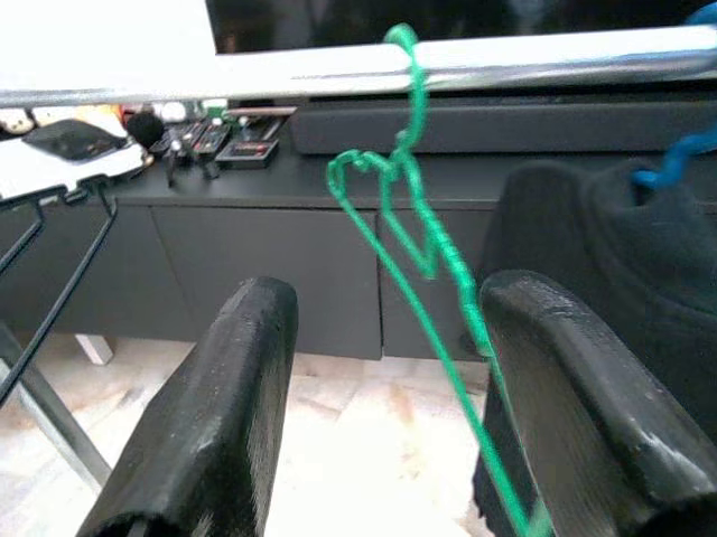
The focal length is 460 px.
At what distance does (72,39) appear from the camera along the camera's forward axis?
100.7cm

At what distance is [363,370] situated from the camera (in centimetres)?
111.8

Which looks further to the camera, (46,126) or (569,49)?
(46,126)

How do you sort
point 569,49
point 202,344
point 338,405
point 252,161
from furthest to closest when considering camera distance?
1. point 338,405
2. point 252,161
3. point 569,49
4. point 202,344

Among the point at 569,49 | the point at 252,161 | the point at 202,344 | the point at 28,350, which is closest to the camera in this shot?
the point at 202,344

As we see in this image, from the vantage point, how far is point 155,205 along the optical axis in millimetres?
773

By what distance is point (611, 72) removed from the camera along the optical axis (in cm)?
20.1

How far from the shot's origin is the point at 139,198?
773 mm

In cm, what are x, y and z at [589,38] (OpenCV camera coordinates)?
(9.9, -9.8, 19.7)

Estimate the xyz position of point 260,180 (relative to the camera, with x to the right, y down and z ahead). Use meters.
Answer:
(-0.170, -0.144, 0.779)

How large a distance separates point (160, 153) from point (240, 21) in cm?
28.8

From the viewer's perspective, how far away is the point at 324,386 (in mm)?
1089

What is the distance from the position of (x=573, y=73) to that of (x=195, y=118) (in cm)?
97.8

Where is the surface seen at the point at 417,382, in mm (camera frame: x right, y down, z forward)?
(135, 277, 1082)

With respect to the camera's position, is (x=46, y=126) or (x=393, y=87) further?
(x=46, y=126)

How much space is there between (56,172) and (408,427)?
83.8 cm

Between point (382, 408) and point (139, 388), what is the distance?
0.602 metres

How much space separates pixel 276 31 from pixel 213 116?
0.257m

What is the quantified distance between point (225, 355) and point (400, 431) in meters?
0.983

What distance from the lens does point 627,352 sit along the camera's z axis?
6.6cm

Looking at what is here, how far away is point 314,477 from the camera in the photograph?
2.999ft

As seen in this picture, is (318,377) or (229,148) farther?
(318,377)

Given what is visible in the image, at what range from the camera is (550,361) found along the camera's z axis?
0.232 feet
